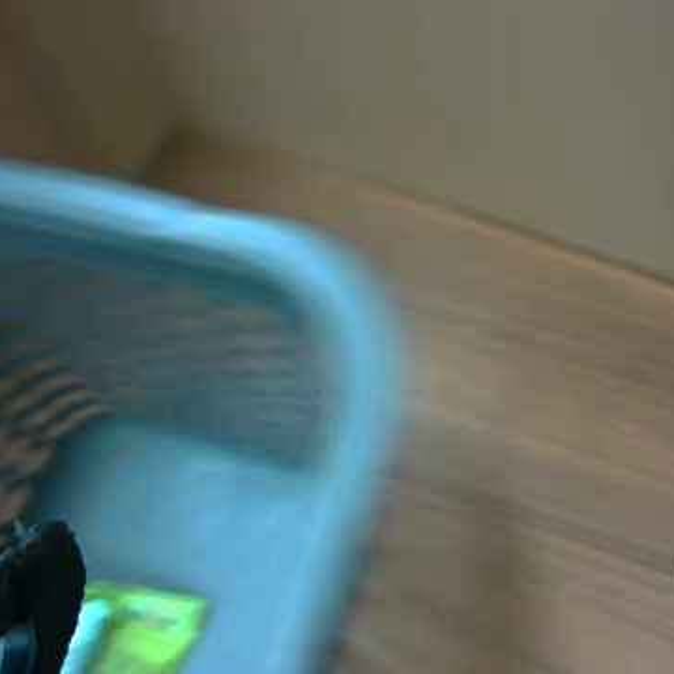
Query: How much further along its pointing direction must the tool tip go to reach the level of the green plastic snack packet at pixel (154, 618) in inches? No need to be exact.
Result: 8
Query: If I want the jaws centered on the green plastic snack packet at pixel (154, 618) vertically in the wrist view, how far up or down do I go in inches? No need to be exact. Count up as positive.
Result: -11
Query: For alignment with the green plastic snack packet at pixel (154, 618), what lateral step should the arm take in inches? No need to be exact. Use signs: + is right.
Result: -6
